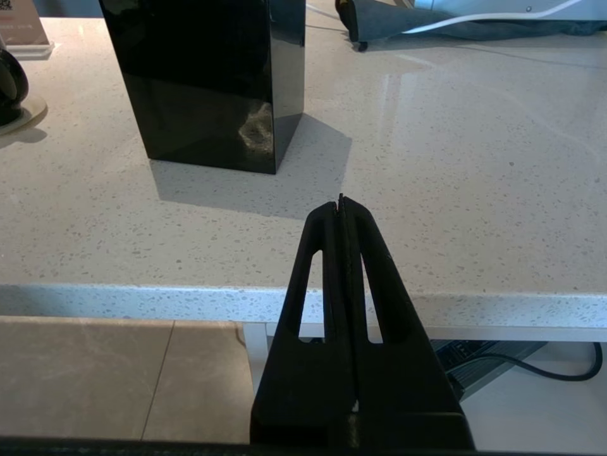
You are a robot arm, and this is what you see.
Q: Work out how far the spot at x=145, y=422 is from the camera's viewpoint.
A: approximately 103 cm
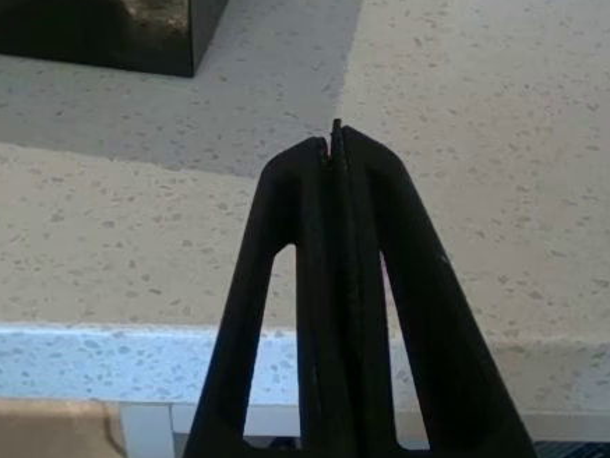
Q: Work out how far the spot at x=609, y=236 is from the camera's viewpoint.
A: approximately 30 cm
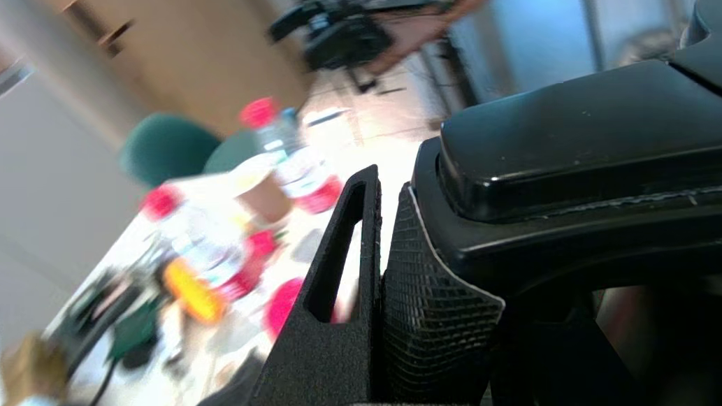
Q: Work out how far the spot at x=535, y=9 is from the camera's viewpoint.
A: approximately 160 cm
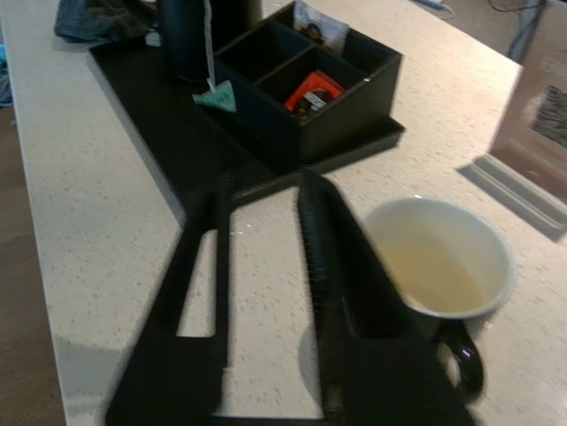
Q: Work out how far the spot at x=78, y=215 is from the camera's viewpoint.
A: approximately 44 cm
